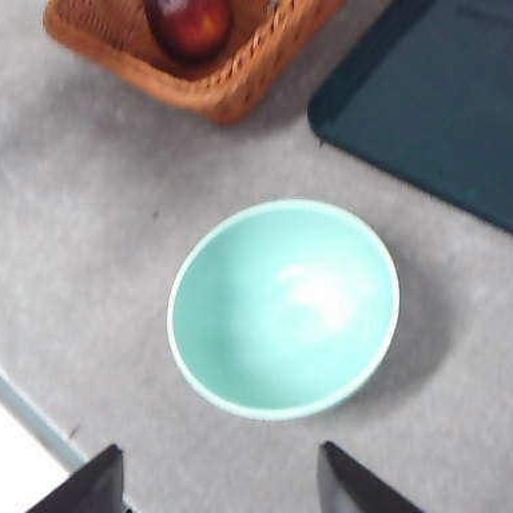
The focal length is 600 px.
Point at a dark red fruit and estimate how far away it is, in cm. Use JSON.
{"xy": [191, 24], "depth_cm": 42.0}
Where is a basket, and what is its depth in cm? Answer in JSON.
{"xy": [221, 74], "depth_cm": 36.8}
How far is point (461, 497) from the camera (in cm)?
29.7
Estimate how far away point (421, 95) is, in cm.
38.7
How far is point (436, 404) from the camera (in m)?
0.317
